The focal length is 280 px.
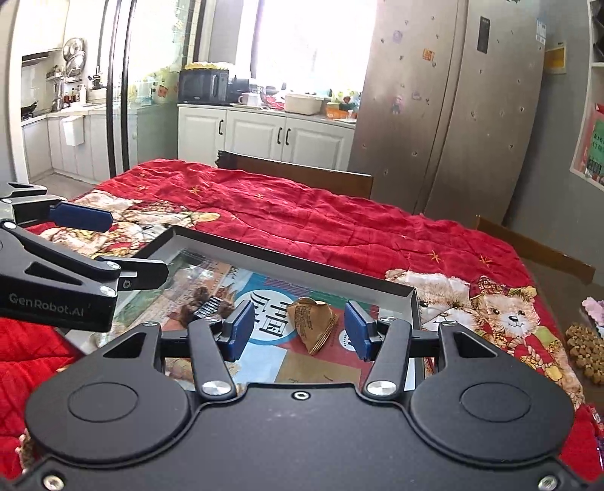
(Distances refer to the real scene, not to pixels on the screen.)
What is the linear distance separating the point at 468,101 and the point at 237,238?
50.45 inches

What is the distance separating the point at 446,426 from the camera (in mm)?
40

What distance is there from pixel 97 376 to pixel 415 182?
1.453 meters

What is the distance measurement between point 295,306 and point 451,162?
1288 millimetres

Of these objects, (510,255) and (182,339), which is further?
(510,255)

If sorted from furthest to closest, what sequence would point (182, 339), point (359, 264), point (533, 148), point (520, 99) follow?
point (533, 148), point (520, 99), point (359, 264), point (182, 339)

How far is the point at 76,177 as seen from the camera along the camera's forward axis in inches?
93.11

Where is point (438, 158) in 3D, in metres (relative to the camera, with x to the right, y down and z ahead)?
(0.684, -0.391, 1.231)

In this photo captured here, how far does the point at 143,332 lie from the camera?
7.5 centimetres

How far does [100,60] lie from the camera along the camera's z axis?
2.365 m

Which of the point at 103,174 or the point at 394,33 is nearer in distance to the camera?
the point at 394,33

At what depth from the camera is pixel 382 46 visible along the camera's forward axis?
1060mm

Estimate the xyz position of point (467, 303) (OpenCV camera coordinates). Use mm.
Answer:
(243, 95, 349)

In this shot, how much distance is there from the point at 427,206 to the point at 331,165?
0.695m

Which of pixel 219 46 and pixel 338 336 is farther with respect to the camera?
pixel 219 46

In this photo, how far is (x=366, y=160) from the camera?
1347 millimetres

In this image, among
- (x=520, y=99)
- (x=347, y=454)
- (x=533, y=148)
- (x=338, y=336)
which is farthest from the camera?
(x=533, y=148)

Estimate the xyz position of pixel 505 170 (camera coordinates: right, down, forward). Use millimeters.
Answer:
(1057, -345, 1135)

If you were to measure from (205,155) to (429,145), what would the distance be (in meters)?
1.580

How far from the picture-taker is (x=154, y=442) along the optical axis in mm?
35

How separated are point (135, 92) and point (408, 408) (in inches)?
88.26

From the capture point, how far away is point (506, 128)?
1044mm

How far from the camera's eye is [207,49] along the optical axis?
1952 millimetres
